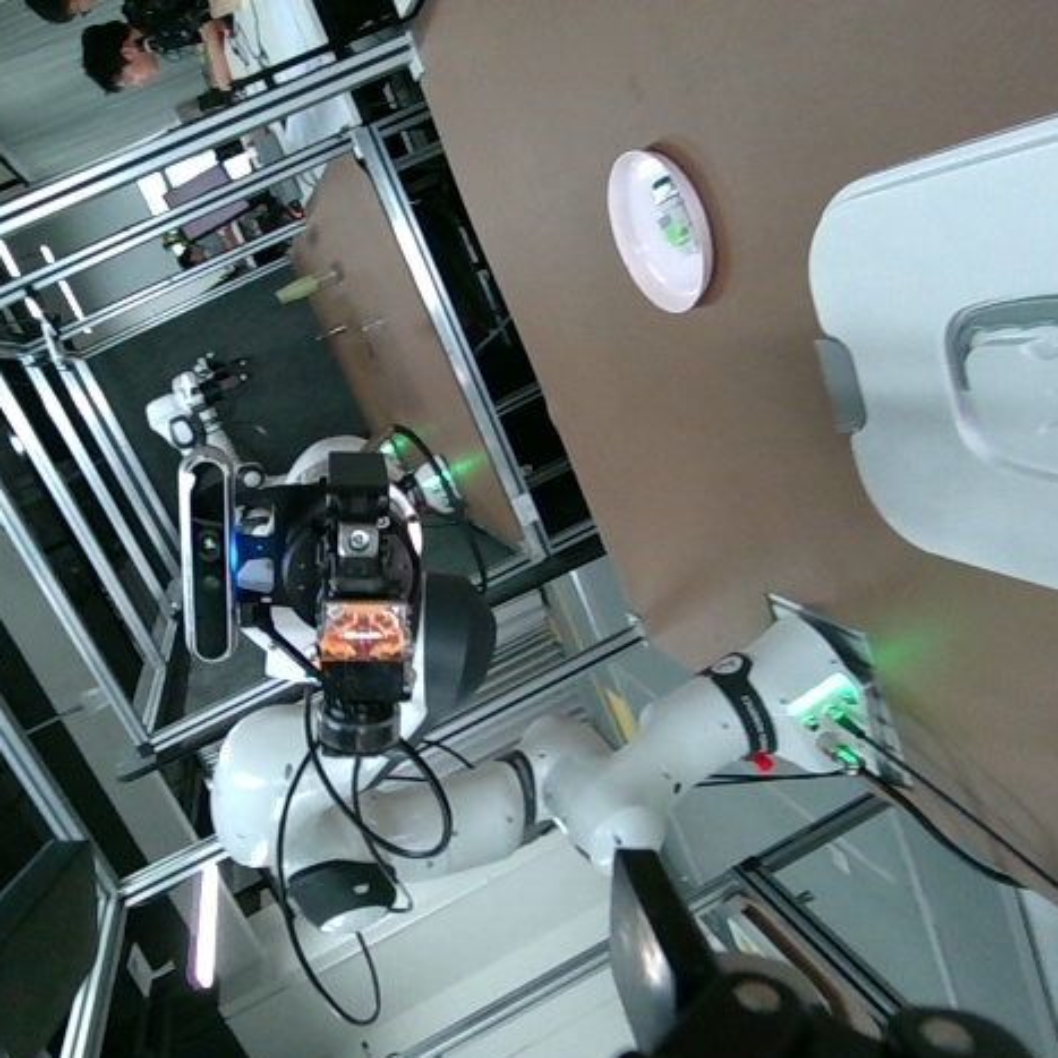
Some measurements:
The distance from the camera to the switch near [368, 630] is 47.3 cm.
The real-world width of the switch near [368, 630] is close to 3.1 cm.
